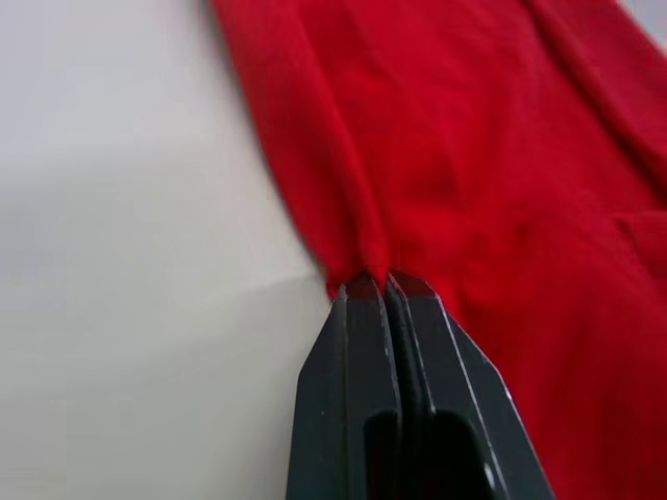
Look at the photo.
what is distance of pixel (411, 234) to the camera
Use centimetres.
The depth is 9.9 centimetres.
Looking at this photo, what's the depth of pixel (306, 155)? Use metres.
Pixel (306, 155) sits about 0.103 metres away.
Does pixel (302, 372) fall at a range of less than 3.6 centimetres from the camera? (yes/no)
No
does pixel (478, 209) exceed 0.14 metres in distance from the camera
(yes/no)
No
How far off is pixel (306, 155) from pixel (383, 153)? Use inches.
Straight line: 0.8 inches.
